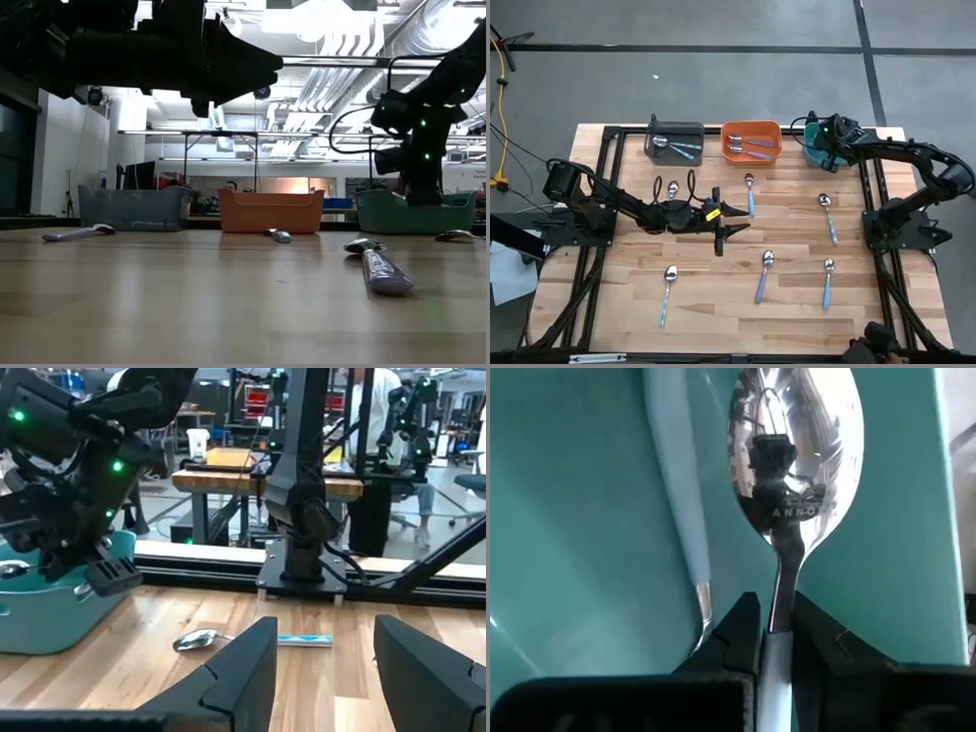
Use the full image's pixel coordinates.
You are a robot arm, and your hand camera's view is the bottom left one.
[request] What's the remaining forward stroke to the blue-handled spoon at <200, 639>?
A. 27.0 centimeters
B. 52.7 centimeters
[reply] A.
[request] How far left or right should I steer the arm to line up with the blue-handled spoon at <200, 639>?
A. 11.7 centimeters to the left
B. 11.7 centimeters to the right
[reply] A.
